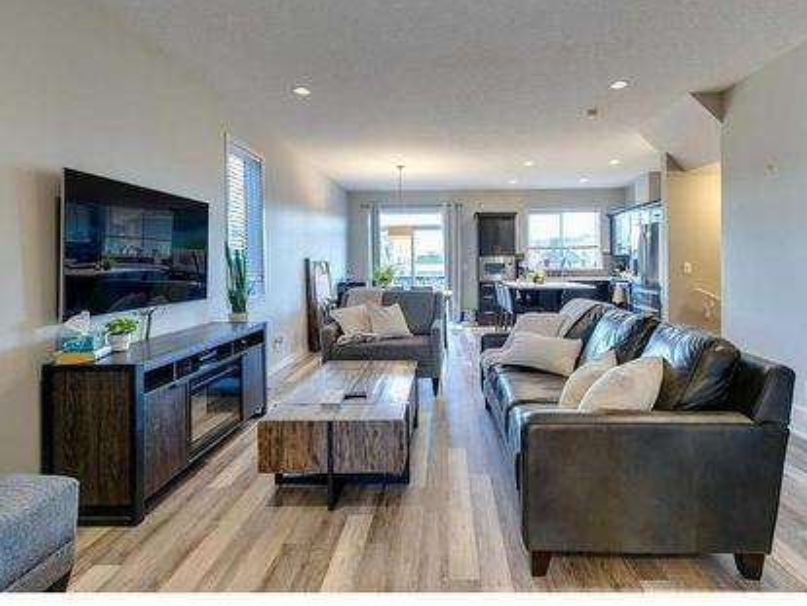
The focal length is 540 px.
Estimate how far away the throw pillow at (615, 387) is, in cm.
226.2
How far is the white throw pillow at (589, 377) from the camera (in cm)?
262.1
